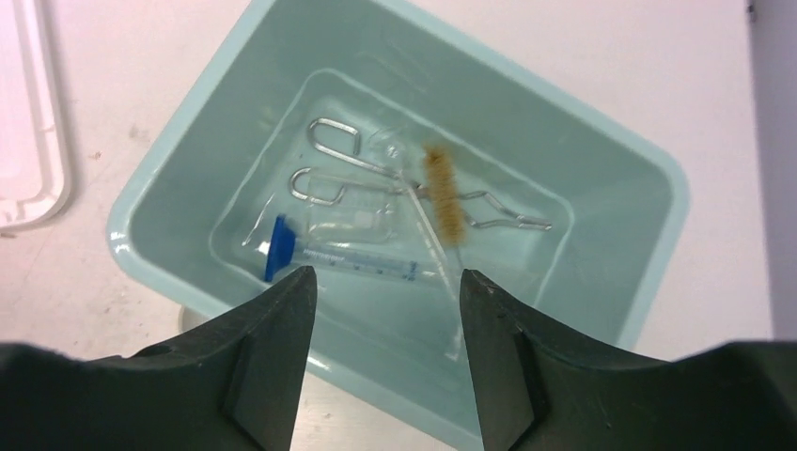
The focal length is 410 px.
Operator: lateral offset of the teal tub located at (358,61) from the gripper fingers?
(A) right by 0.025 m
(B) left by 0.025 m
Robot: (B) left by 0.025 m
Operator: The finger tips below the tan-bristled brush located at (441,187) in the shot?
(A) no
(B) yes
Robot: (B) yes
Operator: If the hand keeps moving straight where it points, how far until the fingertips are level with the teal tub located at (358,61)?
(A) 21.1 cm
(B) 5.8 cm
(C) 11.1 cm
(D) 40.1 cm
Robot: (A) 21.1 cm
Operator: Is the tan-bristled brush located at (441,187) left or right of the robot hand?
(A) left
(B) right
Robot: (B) right
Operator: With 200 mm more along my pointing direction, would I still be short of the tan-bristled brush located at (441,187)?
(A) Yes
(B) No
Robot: (B) No
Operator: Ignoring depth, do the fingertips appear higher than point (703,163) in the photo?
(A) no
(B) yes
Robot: (A) no
